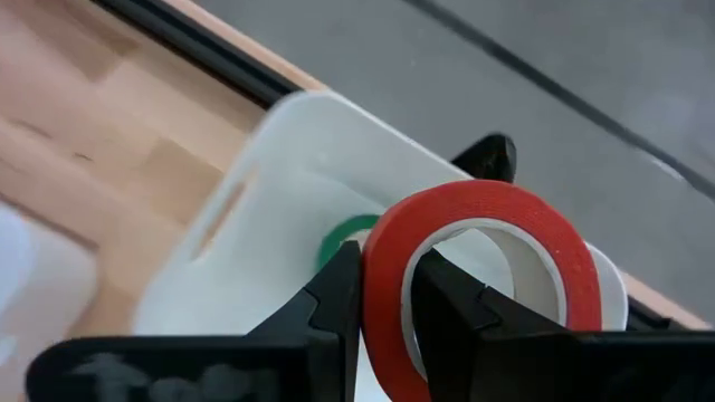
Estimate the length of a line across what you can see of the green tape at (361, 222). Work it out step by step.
Real size ~ 4.3 cm
Opposite edges: (317, 256), (369, 214)
Apparent size = sqrt((369 - 317)**2 + (256 - 214)**2) = 67 px
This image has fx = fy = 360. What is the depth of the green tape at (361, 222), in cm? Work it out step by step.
Depth = focal length * real size / apparent size = 360 * 4.3 / 67 = 23.1 cm
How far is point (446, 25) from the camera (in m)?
1.451
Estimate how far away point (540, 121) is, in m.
1.416
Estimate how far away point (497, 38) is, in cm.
148.9
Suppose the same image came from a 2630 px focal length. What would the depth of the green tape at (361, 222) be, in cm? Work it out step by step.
Depth = focal length * real size / apparent size = 2630 * 4.3 / 67 = 168.8 cm
